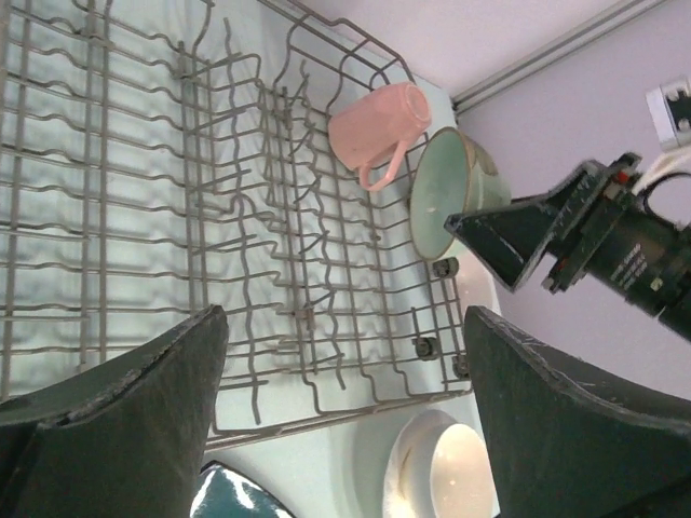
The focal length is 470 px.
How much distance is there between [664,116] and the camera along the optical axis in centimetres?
27.3

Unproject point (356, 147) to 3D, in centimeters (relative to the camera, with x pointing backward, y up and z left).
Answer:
(-56.6, 13.6, -1.4)

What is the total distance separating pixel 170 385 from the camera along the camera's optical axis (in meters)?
0.101

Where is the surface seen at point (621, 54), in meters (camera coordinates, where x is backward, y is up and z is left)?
(-0.746, 0.335, -0.452)

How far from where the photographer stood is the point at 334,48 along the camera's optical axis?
65.4 centimetres

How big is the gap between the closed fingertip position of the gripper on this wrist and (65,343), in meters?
0.267

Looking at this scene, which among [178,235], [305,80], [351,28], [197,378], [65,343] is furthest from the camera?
[351,28]

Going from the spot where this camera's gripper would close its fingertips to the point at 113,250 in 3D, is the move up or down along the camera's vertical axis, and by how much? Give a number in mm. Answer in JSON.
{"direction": "up", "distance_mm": 24}

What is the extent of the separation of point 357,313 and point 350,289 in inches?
1.14

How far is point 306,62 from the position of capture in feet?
1.972

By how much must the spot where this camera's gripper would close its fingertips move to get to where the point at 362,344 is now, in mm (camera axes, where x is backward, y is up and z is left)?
(-388, -81, -20)

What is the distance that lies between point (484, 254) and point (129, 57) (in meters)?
0.355

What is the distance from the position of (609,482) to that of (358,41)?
73.1 cm

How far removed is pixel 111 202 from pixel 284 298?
182 millimetres

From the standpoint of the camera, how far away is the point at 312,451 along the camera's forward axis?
1.478ft

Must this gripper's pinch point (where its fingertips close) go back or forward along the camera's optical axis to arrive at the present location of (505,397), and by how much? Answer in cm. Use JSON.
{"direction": "back", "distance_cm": 4.1}

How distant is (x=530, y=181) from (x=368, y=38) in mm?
409

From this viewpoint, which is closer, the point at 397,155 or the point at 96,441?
the point at 96,441

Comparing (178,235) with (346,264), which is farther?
(346,264)

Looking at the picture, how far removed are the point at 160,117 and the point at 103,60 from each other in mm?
63

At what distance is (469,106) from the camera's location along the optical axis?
0.926 meters

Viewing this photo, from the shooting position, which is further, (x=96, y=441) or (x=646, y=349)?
(x=646, y=349)

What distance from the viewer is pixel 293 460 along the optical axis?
0.432 meters

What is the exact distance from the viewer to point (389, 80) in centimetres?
73.9

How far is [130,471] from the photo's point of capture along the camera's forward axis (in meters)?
0.083

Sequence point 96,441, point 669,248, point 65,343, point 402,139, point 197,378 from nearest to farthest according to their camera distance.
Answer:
point 96,441
point 197,378
point 669,248
point 65,343
point 402,139

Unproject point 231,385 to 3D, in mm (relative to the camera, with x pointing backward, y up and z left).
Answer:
(-408, -112, 100)
